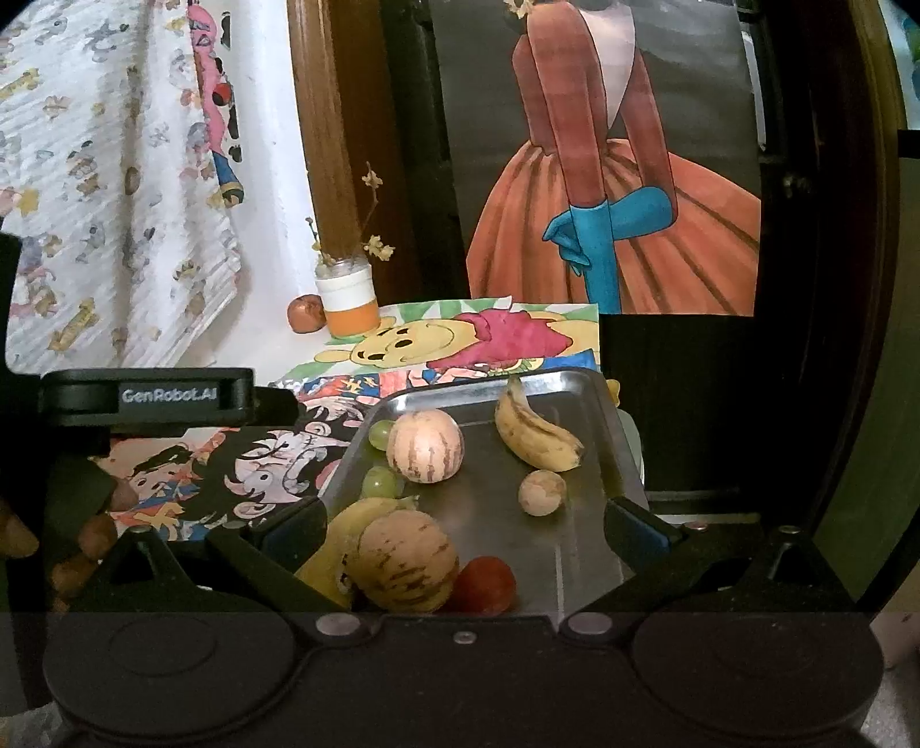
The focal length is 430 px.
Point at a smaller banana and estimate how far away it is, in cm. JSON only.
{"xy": [544, 445], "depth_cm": 27.0}
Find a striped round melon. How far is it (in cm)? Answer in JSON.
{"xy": [426, 440], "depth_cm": 27.6}
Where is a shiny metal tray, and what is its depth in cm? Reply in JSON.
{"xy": [560, 557], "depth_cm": 22.2}
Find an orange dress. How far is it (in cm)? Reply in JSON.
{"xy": [697, 266], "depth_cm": 72.4}
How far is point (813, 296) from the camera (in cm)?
65.1
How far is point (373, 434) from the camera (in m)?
0.340
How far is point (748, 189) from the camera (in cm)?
61.6
